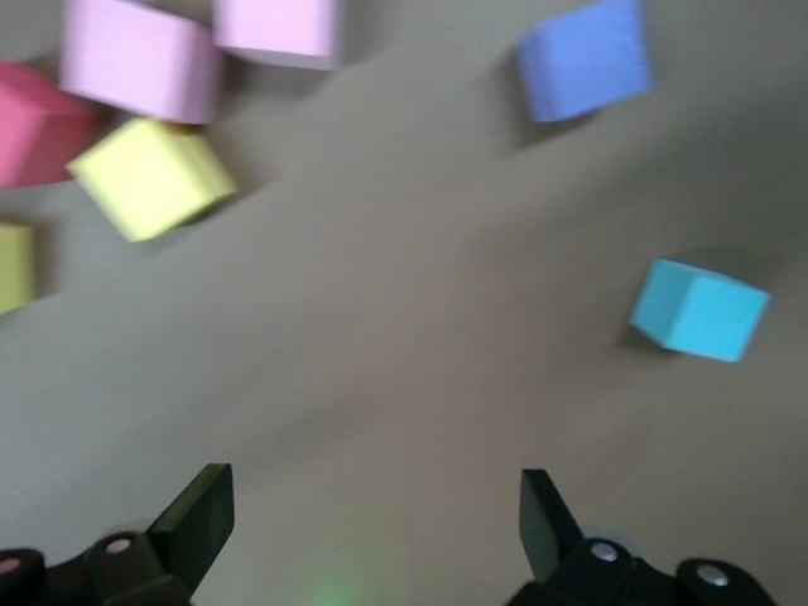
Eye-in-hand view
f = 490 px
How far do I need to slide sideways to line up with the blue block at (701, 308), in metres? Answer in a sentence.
Relative to the jaws, the side-to-side position of the blue block at (701, 308) is 0.231 metres to the right.

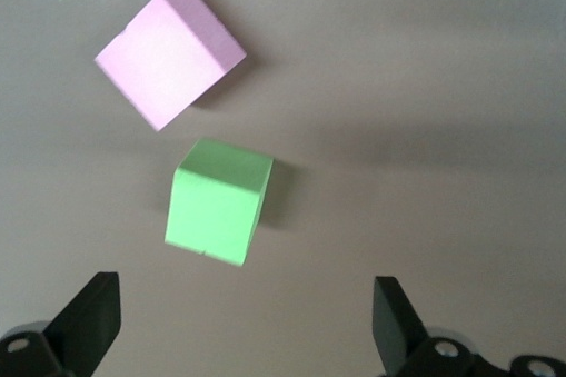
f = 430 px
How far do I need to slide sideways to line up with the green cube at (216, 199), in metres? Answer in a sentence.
Relative to the jaws, the side-to-side position of the green cube at (216, 199) is 0.029 metres to the left.

